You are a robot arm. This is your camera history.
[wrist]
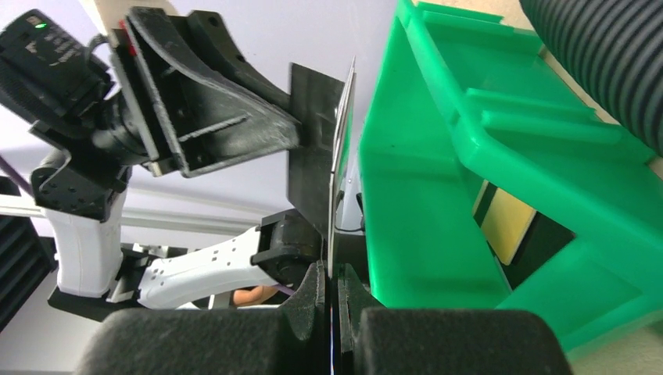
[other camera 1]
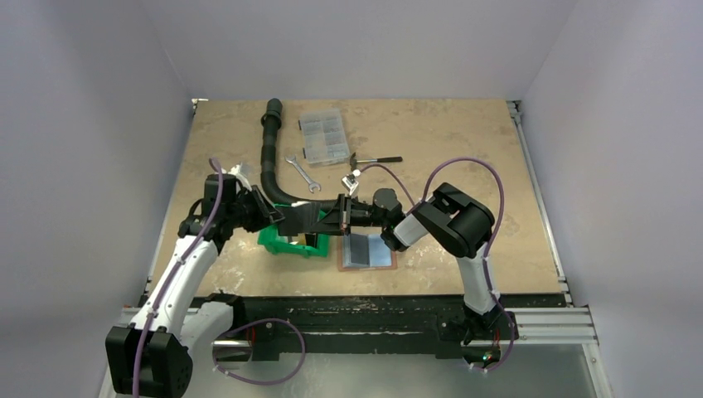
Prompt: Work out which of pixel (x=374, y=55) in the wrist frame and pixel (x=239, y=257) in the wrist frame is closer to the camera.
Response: Pixel (x=239, y=257) in the wrist frame.

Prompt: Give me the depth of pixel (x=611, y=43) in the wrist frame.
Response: About 9.5 cm.

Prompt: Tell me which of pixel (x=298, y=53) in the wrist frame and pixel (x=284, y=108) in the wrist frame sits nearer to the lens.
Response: Pixel (x=284, y=108) in the wrist frame.

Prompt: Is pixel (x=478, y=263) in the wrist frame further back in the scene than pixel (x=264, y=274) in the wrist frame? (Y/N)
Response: N.

